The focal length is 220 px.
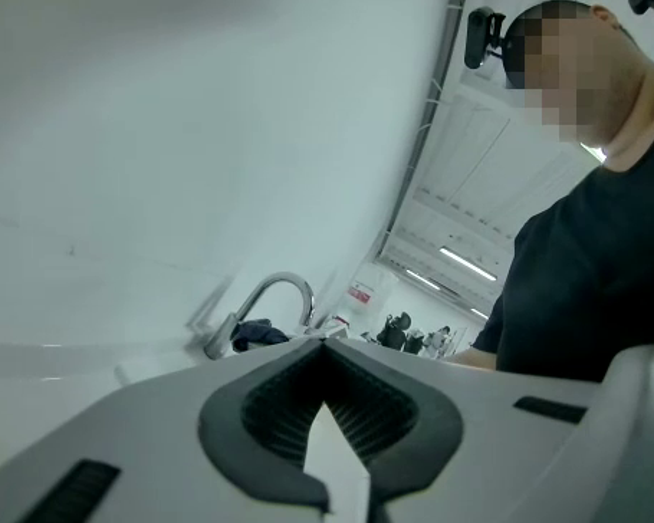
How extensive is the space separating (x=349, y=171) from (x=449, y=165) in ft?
7.289

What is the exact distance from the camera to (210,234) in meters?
0.353

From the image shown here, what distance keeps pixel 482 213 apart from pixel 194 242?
3480 mm

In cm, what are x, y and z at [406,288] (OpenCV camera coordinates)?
(262.6, 91.8, 712.5)

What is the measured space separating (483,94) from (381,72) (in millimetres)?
1254

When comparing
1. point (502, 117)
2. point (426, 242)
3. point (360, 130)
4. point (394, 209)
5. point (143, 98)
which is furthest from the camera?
point (426, 242)

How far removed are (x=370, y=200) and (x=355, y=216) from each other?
0.812 feet

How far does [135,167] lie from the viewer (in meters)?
0.181

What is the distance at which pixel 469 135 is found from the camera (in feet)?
5.741

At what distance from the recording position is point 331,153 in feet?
1.898

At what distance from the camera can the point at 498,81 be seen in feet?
3.559

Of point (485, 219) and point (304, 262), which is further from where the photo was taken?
point (485, 219)

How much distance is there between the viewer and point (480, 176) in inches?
84.01

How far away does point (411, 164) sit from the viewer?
2419mm

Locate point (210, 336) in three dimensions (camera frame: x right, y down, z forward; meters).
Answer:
(-0.284, 0.193, 0.496)

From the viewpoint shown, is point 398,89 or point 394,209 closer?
point 398,89

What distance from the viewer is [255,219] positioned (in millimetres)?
443
